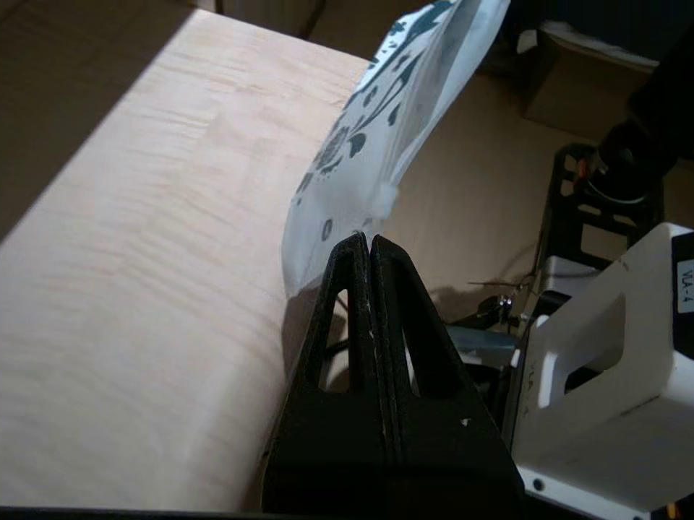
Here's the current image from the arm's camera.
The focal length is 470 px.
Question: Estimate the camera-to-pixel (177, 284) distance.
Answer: about 31.3cm

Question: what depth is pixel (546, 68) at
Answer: about 148.5cm

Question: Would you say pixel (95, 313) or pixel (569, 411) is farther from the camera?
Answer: pixel (569, 411)

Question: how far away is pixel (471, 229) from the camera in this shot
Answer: about 136.7cm

